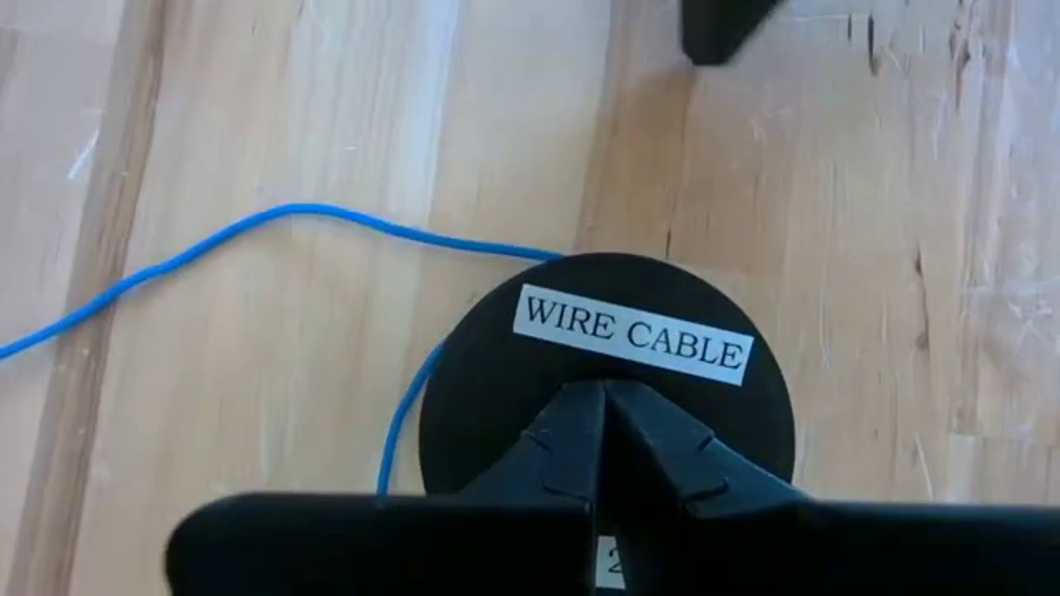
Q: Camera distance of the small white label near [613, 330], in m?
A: 0.099 metres
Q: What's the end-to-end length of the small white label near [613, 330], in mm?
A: 45 millimetres
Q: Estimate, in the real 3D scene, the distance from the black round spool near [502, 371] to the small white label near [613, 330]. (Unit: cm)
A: 2.2 centimetres
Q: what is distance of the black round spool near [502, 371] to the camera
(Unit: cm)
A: 10.2 centimetres
